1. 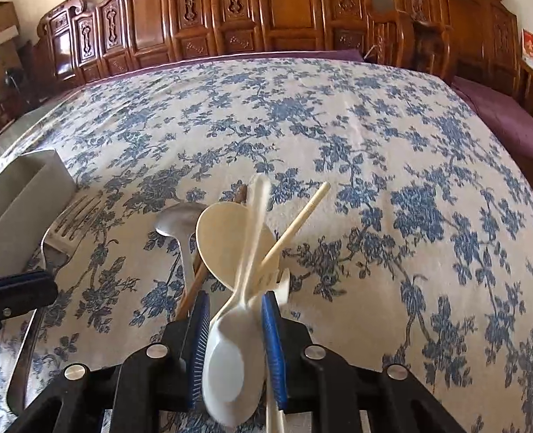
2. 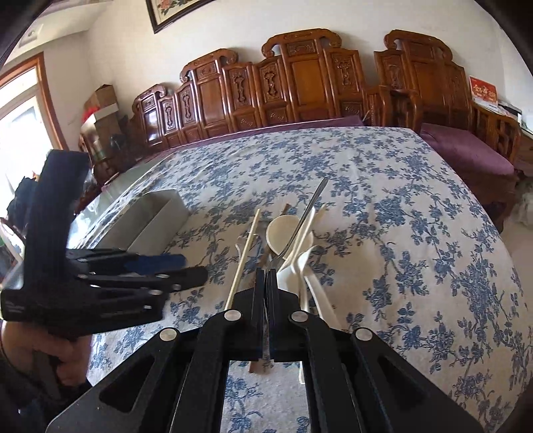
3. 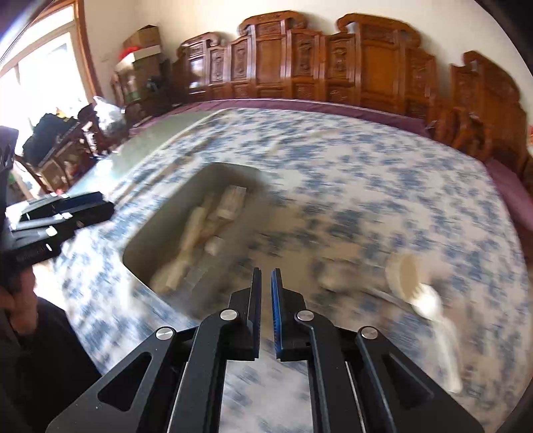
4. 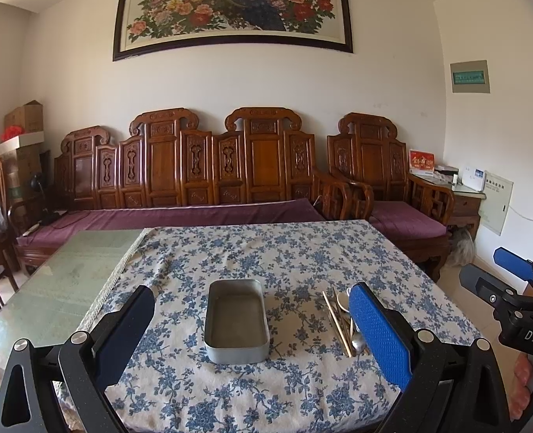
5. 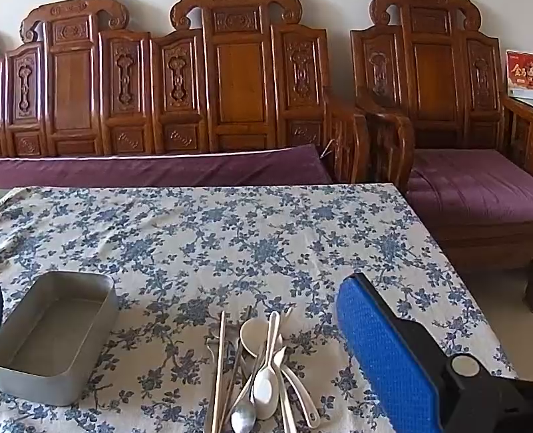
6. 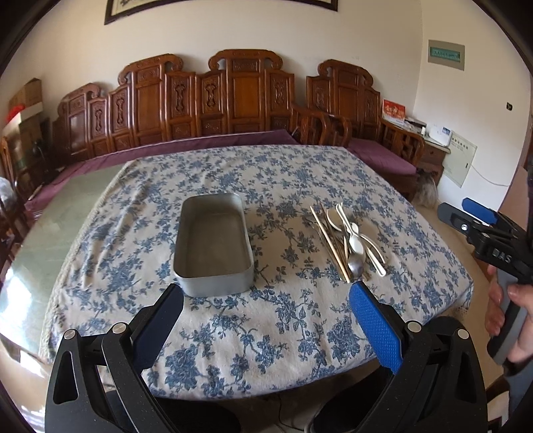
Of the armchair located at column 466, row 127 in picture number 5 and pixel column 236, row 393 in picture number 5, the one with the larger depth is the armchair located at column 466, row 127 in picture number 5.
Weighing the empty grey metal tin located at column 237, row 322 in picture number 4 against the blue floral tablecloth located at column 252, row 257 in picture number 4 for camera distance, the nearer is the empty grey metal tin.
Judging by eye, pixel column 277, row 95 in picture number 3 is 46.6 in from the camera.
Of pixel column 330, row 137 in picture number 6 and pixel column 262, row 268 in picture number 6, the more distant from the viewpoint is pixel column 330, row 137 in picture number 6.
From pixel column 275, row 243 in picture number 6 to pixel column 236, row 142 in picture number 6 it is 37.9 in.
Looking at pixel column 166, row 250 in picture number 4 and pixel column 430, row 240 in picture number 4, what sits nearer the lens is pixel column 166, row 250 in picture number 4.
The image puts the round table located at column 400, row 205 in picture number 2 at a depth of 10.1 in.
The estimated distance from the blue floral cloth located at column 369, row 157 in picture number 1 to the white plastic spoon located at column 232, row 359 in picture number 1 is 8.6 in.
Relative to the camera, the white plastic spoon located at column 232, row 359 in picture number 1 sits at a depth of 4.3 in.
